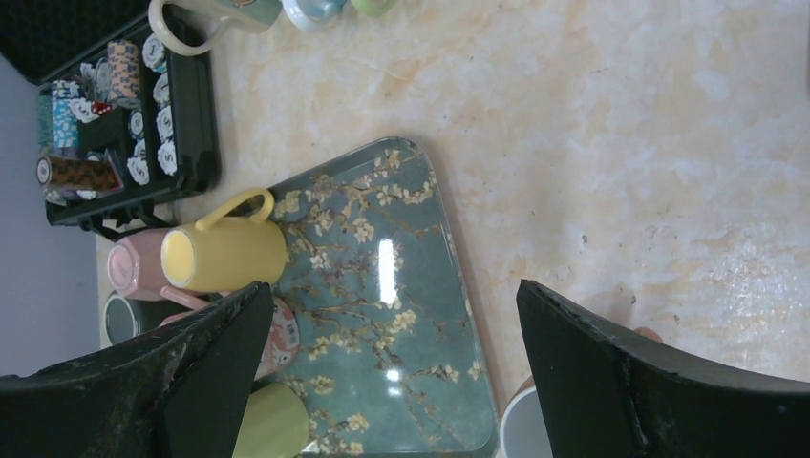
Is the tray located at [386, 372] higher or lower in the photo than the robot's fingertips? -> Lower.
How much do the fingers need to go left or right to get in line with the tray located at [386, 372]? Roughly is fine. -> Left by 14 mm.
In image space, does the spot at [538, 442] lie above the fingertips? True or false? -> False.
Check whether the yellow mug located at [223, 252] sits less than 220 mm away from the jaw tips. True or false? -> False.
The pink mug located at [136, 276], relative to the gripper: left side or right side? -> Left.
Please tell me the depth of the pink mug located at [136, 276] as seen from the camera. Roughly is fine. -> 412 mm.
